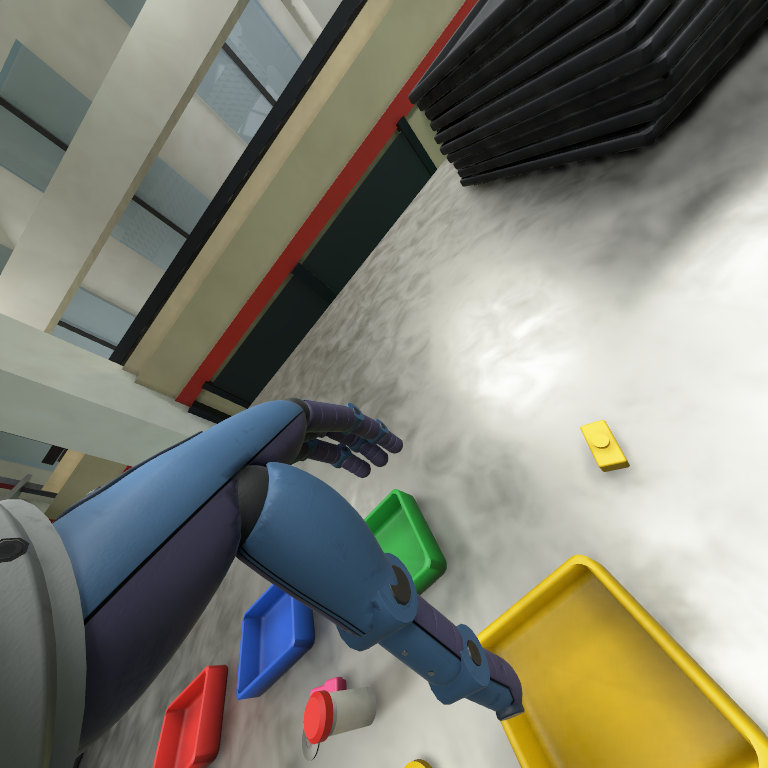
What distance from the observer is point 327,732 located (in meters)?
0.233

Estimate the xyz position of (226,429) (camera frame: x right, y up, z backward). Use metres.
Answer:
(-0.051, -0.015, -0.089)

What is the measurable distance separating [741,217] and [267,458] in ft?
1.490

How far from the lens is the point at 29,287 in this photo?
99.72 inches

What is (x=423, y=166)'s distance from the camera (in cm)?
209.3

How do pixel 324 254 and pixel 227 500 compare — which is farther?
pixel 324 254

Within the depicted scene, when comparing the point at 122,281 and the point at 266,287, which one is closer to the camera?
the point at 266,287

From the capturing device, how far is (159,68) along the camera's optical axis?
219.0cm

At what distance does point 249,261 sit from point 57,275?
2.105 m

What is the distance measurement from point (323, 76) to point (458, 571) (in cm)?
271.4

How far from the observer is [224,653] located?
47.6 cm

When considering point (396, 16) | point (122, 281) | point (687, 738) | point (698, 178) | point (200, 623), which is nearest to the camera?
point (687, 738)

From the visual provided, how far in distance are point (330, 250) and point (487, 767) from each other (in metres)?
2.418

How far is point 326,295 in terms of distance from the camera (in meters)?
2.247

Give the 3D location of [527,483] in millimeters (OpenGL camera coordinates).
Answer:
(145, -100, -276)

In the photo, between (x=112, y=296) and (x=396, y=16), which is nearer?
(x=396, y=16)

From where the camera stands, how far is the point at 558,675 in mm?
197

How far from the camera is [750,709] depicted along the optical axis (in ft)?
0.479

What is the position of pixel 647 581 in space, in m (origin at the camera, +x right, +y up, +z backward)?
(0.184, -0.138, -0.192)

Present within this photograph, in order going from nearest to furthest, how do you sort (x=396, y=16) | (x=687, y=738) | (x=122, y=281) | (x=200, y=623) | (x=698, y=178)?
(x=687, y=738)
(x=698, y=178)
(x=200, y=623)
(x=396, y=16)
(x=122, y=281)

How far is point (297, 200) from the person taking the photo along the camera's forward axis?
1972 millimetres

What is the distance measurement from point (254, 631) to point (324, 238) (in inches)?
89.27

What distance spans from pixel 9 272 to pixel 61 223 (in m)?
0.658
